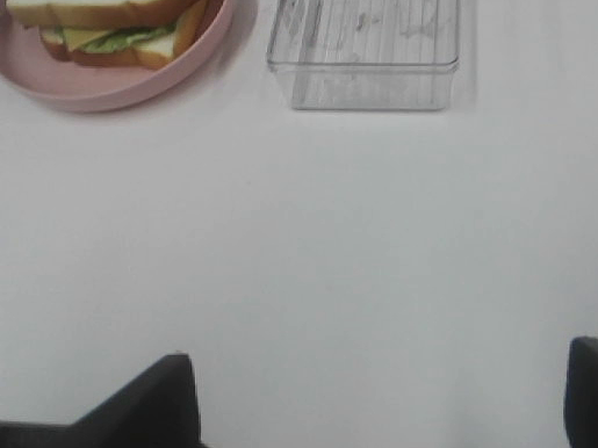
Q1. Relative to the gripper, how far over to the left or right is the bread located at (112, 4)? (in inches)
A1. Just about 7.5 inches left.

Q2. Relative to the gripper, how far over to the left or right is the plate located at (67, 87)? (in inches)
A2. Just about 9.1 inches left.

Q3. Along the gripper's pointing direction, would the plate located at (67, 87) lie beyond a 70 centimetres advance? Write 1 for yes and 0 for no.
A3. 0

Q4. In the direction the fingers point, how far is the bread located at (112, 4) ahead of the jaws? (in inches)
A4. 15.2 inches more.

